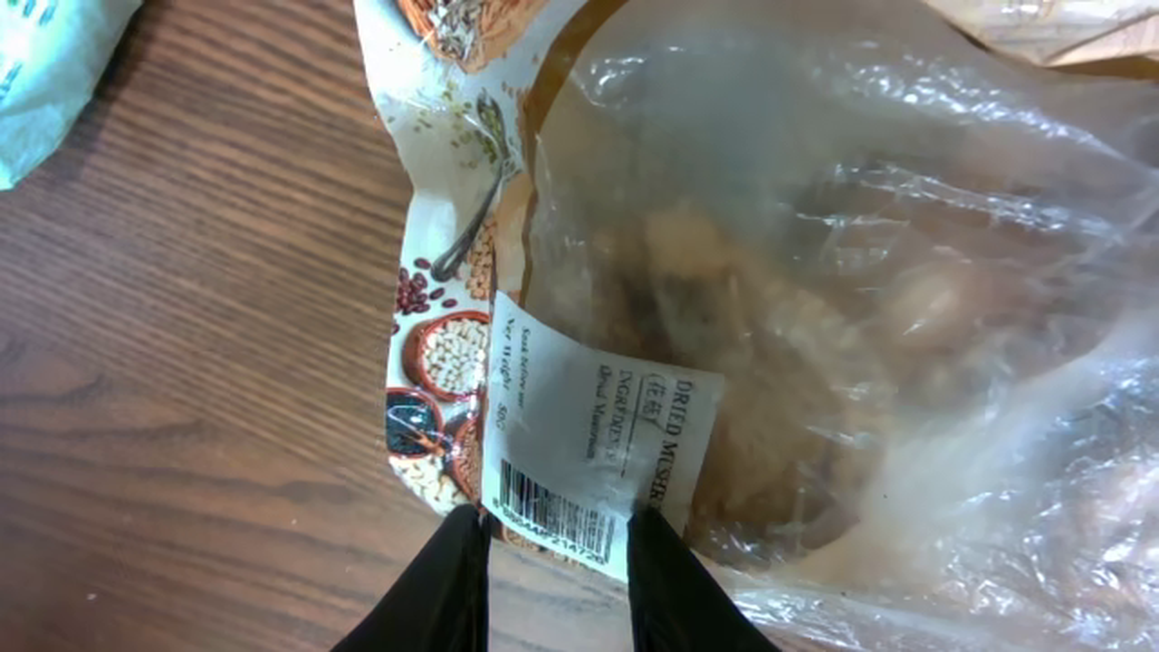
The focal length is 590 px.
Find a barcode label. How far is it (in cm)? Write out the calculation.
Pixel: (573, 526)
Opposite edges: (502, 486), (610, 546)
Size in the image = √((610 − 502)² + (546 − 486)²) = 124 px
Actual size ≈ 2.0 cm
Distance from the camera = focal length × actual size ÷ size in the image = 590 × 2.0 ÷ 124 = 9.5 cm
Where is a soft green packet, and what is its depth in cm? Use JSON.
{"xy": [58, 33], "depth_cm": 11.1}
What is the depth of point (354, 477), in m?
0.15
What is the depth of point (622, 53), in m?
0.10
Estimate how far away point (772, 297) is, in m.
0.11
